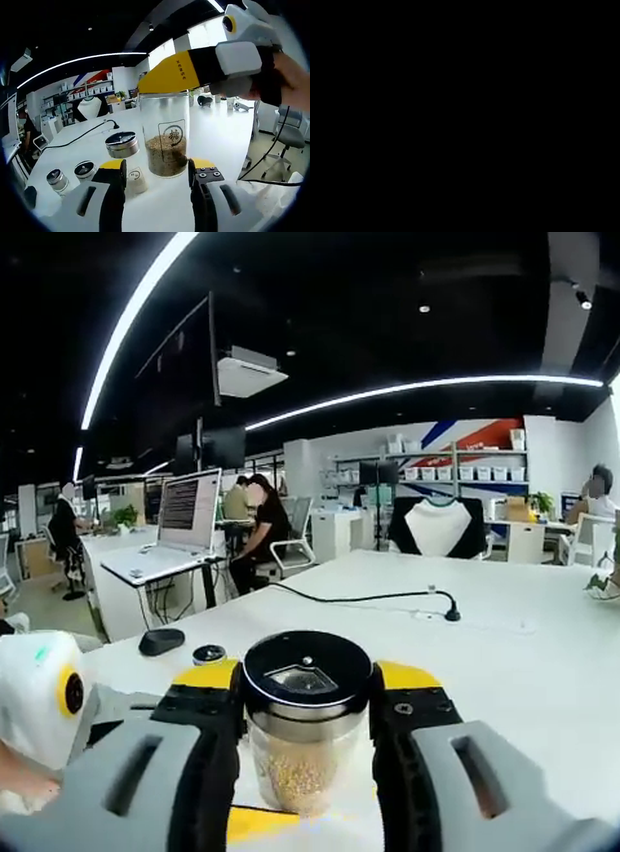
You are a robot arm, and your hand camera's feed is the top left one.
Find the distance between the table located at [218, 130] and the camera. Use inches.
14.3

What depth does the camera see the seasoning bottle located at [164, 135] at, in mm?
91

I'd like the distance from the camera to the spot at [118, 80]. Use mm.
4615

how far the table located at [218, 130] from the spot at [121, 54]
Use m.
4.892

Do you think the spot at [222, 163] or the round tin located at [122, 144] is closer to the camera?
round tin located at [122, 144]

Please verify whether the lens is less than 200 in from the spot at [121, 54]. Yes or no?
Yes

